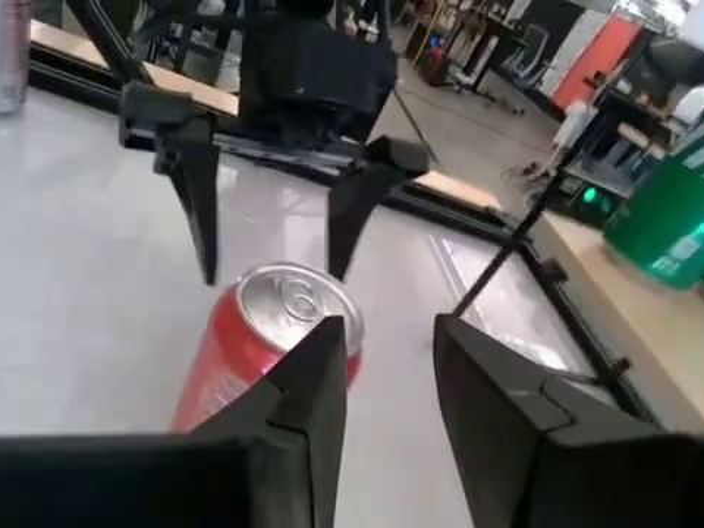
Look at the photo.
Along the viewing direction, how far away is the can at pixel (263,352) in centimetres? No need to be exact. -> 17
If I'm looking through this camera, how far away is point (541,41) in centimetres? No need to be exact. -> 430
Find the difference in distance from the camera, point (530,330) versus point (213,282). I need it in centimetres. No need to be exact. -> 24
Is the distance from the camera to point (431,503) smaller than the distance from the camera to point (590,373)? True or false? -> True.
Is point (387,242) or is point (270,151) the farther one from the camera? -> point (387,242)
